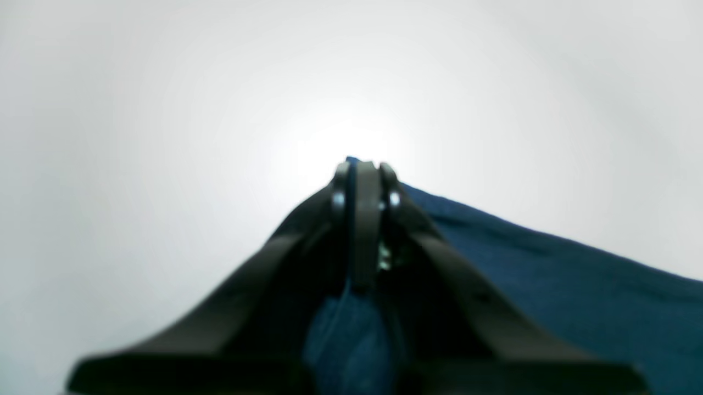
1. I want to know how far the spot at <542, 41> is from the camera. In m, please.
0.181
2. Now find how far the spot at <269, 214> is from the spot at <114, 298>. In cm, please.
6.9
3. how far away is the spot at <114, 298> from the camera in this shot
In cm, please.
12.0
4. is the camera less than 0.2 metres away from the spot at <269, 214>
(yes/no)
yes
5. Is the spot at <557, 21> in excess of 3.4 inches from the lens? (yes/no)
yes
